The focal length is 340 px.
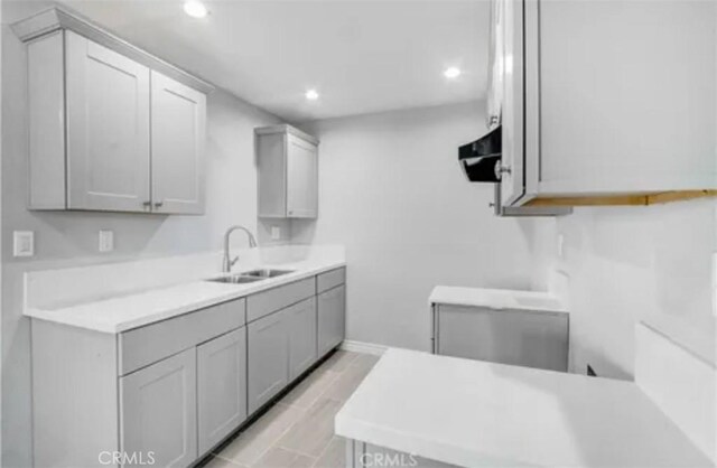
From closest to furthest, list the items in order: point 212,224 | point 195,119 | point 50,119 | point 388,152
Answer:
point 50,119 → point 195,119 → point 212,224 → point 388,152

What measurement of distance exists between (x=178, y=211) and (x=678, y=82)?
86.6 inches

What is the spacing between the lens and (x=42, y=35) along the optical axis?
151cm

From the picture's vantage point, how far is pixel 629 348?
1.07m

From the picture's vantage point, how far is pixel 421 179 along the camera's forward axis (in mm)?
3275

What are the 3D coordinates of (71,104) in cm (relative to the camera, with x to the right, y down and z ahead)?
(-128, -58, 151)

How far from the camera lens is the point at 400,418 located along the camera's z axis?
783 mm

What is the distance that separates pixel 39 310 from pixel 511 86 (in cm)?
209

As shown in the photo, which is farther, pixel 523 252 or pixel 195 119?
pixel 523 252

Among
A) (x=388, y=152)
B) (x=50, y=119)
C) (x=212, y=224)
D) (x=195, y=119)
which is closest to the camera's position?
(x=50, y=119)

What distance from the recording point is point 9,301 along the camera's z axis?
1.52 metres

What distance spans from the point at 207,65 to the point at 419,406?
250cm

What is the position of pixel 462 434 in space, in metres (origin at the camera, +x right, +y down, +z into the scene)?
(0.22, 0.43, 0.73)

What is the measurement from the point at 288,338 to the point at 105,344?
131 centimetres

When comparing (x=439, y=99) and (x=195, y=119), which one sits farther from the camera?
(x=439, y=99)

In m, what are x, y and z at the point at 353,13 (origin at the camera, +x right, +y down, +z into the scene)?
(-0.03, -1.17, 1.79)

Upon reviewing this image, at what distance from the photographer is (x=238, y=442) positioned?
6.73 ft

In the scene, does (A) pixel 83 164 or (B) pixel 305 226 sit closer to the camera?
(A) pixel 83 164

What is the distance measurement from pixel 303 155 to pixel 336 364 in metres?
2.05

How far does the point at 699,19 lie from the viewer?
58cm

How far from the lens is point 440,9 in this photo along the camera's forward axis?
1763 mm

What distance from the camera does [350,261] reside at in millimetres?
3543

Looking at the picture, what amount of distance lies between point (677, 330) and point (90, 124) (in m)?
2.29
